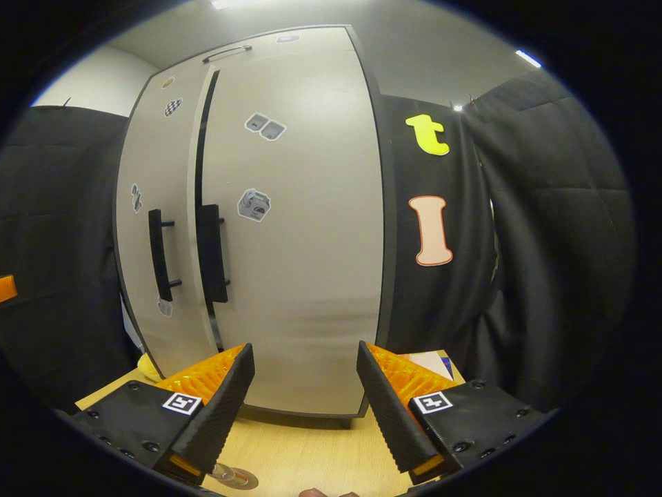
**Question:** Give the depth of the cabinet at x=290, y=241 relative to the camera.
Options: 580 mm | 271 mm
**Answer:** 271 mm

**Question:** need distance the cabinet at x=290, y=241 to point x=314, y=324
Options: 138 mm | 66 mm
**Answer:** 138 mm

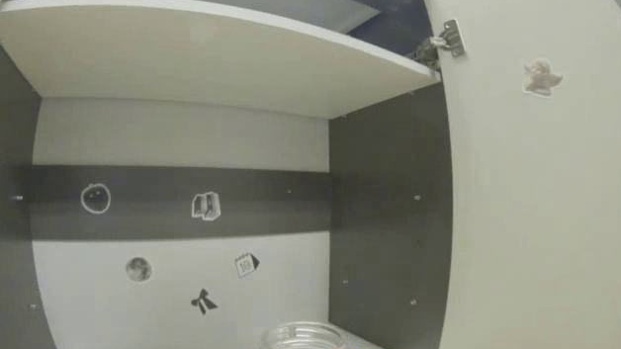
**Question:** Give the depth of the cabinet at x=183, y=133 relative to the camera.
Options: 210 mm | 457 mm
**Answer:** 457 mm

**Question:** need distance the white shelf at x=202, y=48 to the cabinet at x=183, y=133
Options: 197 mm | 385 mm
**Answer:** 197 mm

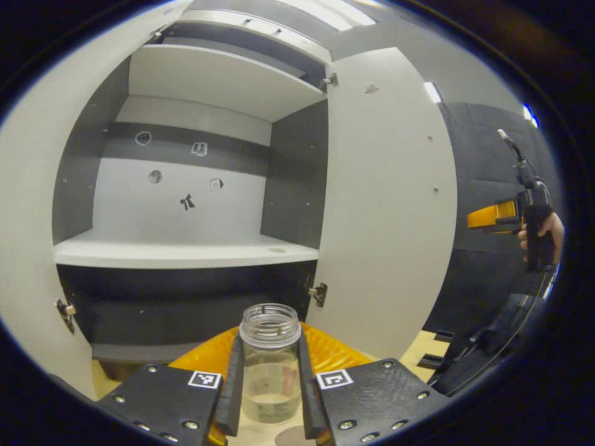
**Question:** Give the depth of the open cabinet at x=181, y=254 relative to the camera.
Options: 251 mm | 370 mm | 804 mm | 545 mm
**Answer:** 251 mm

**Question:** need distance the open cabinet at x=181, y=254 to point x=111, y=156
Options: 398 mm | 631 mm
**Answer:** 398 mm

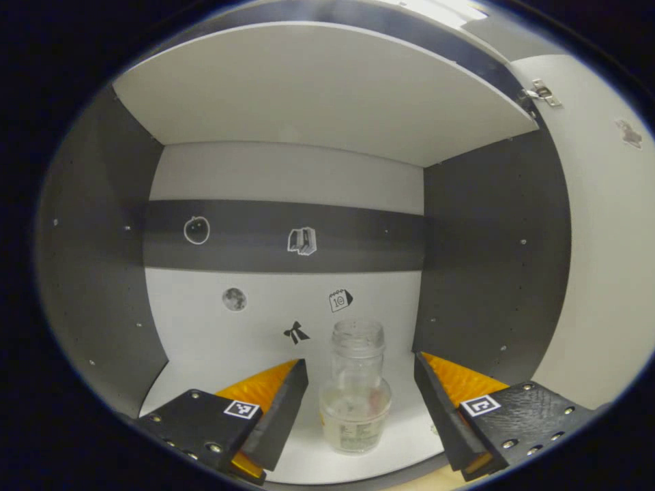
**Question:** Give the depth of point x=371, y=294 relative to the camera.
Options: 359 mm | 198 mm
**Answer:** 359 mm

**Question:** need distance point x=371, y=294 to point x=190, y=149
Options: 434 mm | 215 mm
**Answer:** 434 mm

